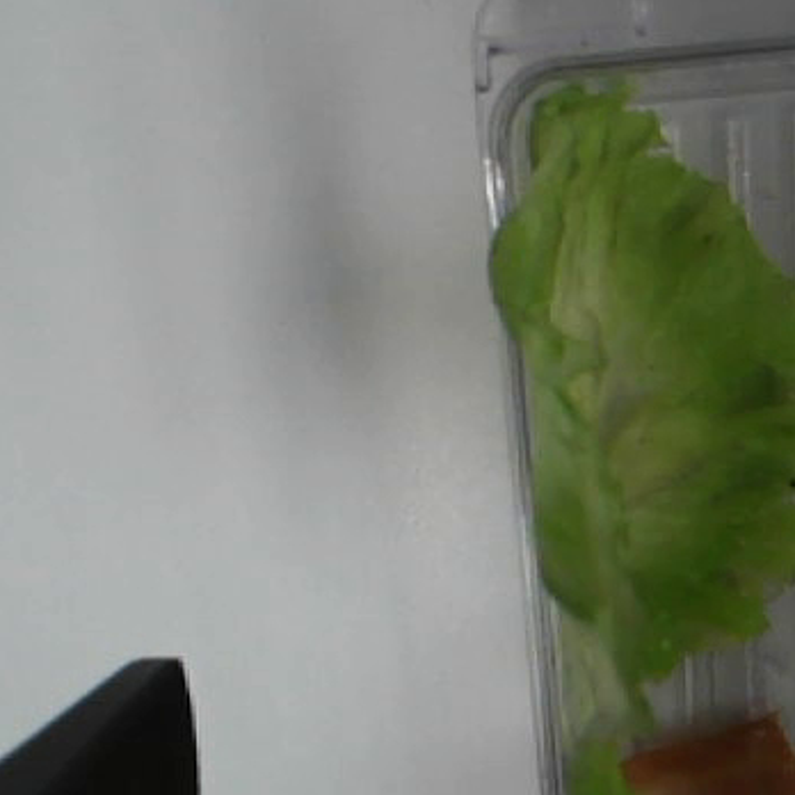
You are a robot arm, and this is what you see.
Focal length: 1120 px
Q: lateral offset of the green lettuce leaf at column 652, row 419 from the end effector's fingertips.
23 mm to the right
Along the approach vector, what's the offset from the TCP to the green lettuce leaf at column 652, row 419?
Approx. 73 mm
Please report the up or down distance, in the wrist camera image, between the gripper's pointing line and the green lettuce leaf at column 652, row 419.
9 mm up
